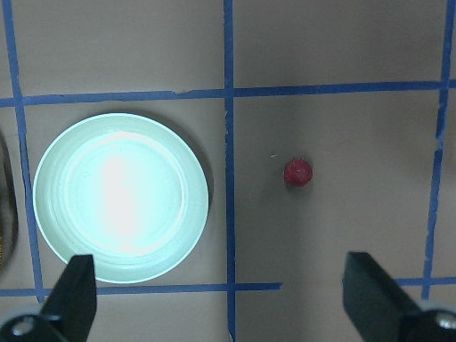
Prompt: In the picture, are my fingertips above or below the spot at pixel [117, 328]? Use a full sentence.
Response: The fingertips appear above the spot at pixel [117, 328] in the picture.

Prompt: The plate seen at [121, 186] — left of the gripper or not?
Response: Yes

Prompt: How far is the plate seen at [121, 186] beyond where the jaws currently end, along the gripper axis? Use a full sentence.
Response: To be level with the plate seen at [121, 186], the gripper must still advance 12.5 inches.

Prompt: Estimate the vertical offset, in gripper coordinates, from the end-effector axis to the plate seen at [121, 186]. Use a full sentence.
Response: The gripper's vertical error to the plate seen at [121, 186], expressed in its own frame, is 2.1 inches down.

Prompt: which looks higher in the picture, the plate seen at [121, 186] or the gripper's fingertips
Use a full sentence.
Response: In the picture, the plate seen at [121, 186] appears higher than the gripper's fingertips.

